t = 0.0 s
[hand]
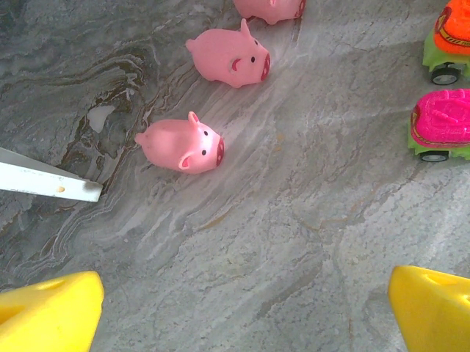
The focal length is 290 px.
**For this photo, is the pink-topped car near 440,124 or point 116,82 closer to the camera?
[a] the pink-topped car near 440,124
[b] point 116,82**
[a]

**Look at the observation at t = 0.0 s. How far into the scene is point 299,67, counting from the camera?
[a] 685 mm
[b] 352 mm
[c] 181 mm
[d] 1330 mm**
[c]

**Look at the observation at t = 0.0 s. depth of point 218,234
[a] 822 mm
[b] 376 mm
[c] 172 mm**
[c]

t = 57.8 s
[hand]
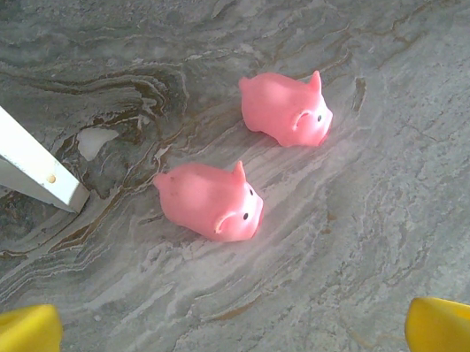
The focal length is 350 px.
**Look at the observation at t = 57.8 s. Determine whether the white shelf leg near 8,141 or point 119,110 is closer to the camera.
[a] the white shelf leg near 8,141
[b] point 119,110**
[a]

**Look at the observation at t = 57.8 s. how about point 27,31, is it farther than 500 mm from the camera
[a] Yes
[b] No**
[b]

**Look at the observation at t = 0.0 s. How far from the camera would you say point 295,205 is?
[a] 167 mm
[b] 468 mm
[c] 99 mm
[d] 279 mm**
[a]

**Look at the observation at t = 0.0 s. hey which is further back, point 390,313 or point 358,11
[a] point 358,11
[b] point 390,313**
[a]

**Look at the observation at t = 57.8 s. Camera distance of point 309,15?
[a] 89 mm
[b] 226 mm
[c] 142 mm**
[b]

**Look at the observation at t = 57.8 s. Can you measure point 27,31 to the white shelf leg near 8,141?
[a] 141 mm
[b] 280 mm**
[a]

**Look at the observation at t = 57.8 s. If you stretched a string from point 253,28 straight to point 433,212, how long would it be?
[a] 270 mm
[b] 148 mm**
[b]

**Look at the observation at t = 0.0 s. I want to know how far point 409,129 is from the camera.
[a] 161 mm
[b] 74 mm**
[a]

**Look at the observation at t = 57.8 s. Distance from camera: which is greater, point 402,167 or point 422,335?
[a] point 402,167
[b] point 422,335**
[a]

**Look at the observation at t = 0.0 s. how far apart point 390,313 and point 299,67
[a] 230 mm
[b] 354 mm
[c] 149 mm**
[c]

